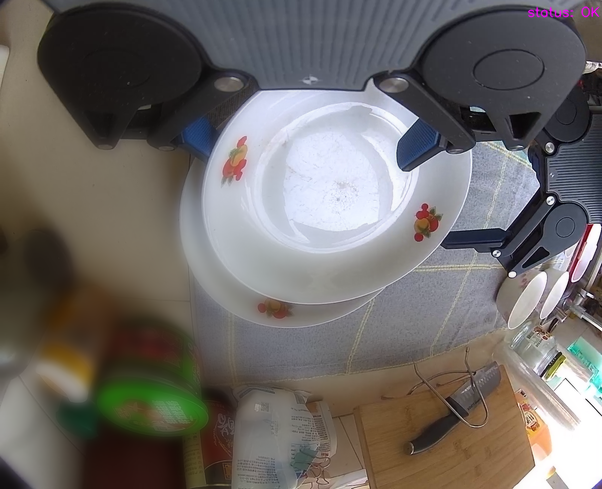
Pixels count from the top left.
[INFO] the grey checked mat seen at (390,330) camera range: 323 millimeters.
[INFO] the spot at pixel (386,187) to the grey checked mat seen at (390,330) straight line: 216 millimeters.
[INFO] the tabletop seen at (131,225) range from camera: 189 millimeters.
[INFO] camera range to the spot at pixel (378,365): 347 millimeters.
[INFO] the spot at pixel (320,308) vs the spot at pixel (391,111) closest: The spot at pixel (391,111).
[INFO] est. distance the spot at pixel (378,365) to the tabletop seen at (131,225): 343 millimeters.
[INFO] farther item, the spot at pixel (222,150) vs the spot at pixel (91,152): The spot at pixel (91,152).
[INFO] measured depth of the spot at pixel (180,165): 185 millimeters.
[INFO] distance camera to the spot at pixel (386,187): 178 millimeters.
